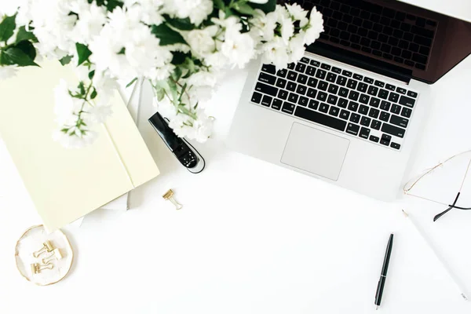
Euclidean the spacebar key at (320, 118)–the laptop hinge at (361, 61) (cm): 12.1
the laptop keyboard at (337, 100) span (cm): 27.4
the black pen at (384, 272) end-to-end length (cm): 13.5
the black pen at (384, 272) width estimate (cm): 1.0
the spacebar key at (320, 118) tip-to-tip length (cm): 9.1
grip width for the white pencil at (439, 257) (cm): 0.7
